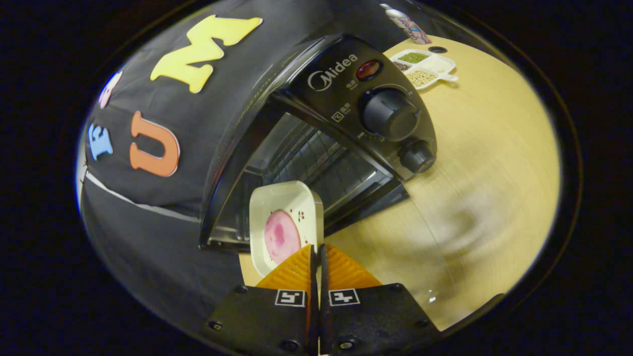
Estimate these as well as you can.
<question>What's the depth of the black electric oven at 340,88 in this frame?</question>
<answer>7.4 cm.</answer>
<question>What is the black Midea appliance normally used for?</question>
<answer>Heating or baking food</answer>
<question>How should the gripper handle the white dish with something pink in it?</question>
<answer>Grip it gently by the rim and keep it level so that nothing inside spills out.</answer>
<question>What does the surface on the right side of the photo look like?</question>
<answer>It is a light, yellowish tabletop that looks like wood.</answer>
